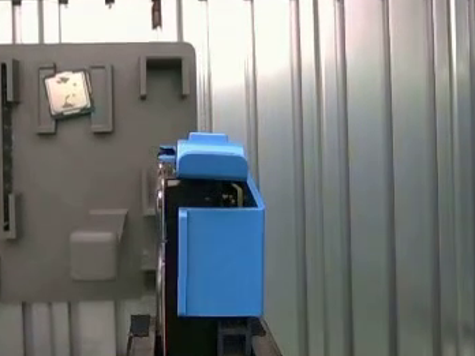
**Estimate the camera's range to the small chip.
A) 44.2 centimetres B) 189.1 centimetres C) 91.4 centimetres D) 21.4 centimetres**
A)

**check: width of the small chip < 2 centimetres?
A) Yes B) No**
B)

**Along the viewing direction, how far away is the grey fixture tray?
A) 477.3 centimetres B) 217.9 centimetres C) 45.4 centimetres D) 99.5 centimetres**
C)

